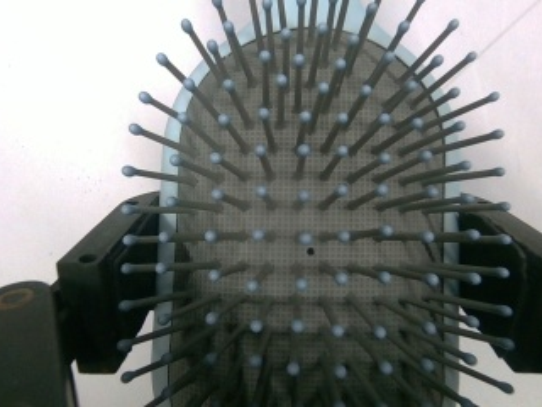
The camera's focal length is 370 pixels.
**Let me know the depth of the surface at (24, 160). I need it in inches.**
5.8

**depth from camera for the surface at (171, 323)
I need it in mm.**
78

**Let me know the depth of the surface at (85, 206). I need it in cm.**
14.6

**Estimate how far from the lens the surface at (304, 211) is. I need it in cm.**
7.9

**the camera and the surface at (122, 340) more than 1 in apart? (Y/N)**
Y

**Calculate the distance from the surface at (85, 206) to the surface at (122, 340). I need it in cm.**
9.2

